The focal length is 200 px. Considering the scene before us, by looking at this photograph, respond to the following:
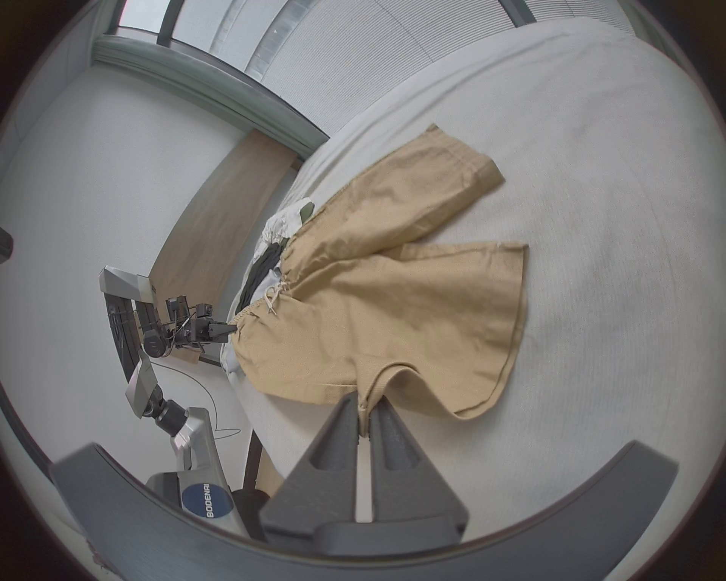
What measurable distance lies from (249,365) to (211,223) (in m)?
0.995

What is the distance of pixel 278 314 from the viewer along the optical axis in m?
0.347

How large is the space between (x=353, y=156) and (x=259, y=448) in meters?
1.591

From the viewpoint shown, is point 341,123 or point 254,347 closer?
point 254,347

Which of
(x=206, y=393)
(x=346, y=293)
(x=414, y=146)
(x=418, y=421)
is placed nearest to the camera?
(x=418, y=421)

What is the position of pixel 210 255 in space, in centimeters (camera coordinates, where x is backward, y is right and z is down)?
(-87.1, -79.9, -19.0)

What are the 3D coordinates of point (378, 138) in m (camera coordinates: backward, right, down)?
(-0.432, 0.043, -0.398)

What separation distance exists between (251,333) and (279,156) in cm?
135.7

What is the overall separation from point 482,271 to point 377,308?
4.12 inches

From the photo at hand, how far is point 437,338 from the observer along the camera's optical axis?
145 millimetres

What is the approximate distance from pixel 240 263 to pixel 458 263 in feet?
3.733

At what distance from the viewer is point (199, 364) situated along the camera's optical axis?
2.772 feet

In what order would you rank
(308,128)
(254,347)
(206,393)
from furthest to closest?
(308,128) → (206,393) → (254,347)

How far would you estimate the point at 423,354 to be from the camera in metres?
0.146

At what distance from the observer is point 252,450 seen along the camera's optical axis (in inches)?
36.48

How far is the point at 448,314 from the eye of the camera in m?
0.143

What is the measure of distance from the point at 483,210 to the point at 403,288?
4.30 inches

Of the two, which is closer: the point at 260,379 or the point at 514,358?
the point at 514,358

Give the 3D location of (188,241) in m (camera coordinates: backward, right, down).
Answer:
(-0.800, -0.903, -0.259)

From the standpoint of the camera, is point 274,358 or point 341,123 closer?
point 274,358

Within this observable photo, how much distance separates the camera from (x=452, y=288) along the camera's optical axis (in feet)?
0.459

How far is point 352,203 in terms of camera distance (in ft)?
1.082

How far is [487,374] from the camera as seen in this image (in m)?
0.108
